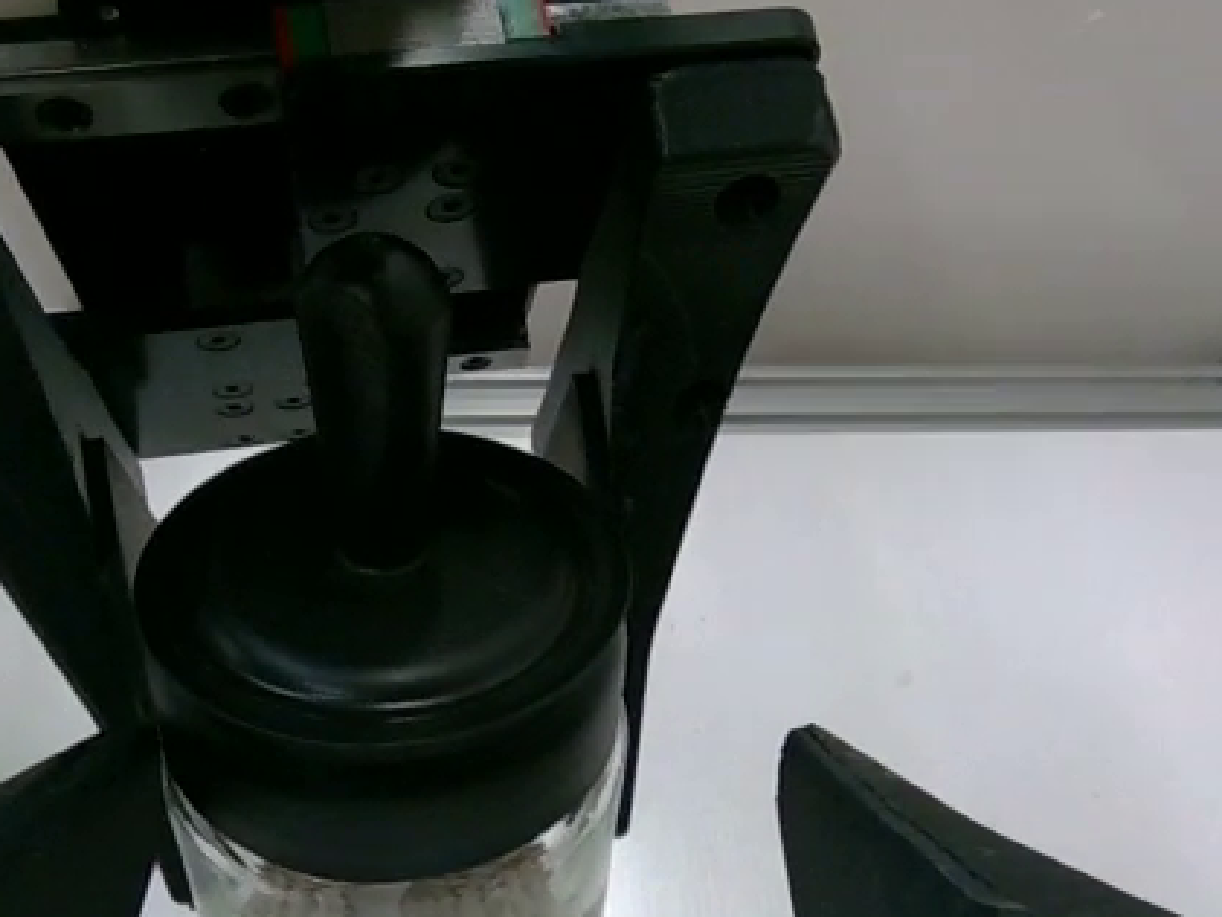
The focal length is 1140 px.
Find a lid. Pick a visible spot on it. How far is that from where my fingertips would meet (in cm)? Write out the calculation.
Where the fingertips would meet: pixel (465, 750), depth ≈ 14.9 cm
Lid: pixel (384, 605), depth ≈ 13.0 cm
Ahead = object depth - fingertip depth = 13.0 - 14.9 = -1.9 cm
Right of the fingertips ≈ -0.9 cm
Down from the fingertips ≈ -1.9 cm
Straight-line distance = √(ahead² + right² + down²) = √((-1.9)² + (-0.9)² + (-1.9)²) = 2.8 cm
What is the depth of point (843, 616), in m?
0.515
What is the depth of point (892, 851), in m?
0.104
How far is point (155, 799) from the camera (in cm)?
14.7
